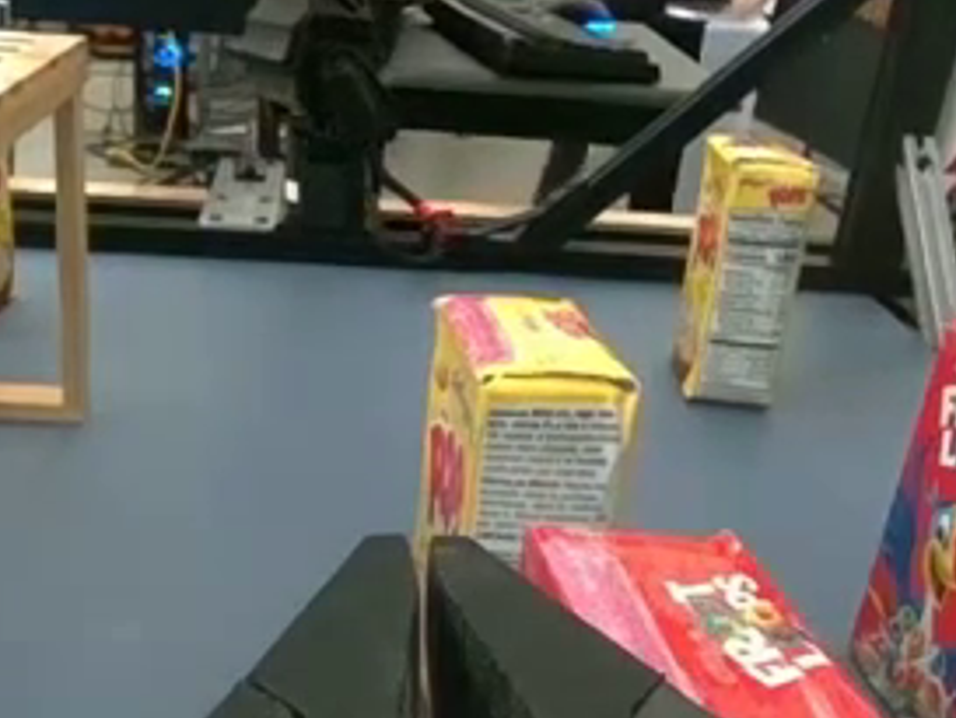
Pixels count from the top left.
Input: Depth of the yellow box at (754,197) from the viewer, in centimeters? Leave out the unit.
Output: 53.3
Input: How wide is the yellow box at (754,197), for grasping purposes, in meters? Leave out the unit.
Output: 0.055
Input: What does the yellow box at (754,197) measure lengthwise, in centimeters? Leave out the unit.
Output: 12.7
